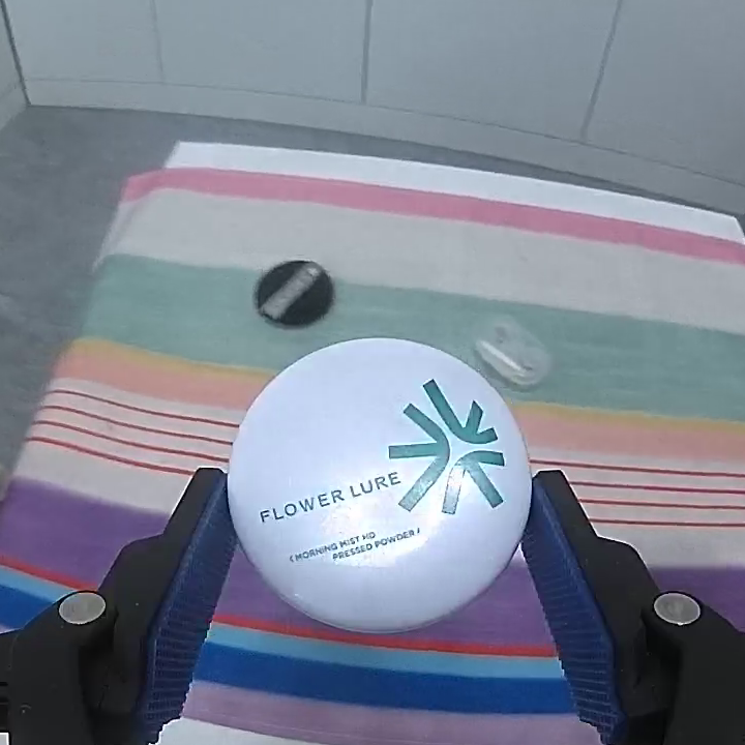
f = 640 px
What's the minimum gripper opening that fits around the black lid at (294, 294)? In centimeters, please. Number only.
5.6
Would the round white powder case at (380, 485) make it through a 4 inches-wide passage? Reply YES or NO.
YES
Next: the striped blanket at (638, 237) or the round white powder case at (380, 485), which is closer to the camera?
round white powder case
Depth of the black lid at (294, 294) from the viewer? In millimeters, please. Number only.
430
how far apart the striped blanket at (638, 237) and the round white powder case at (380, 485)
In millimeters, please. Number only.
477
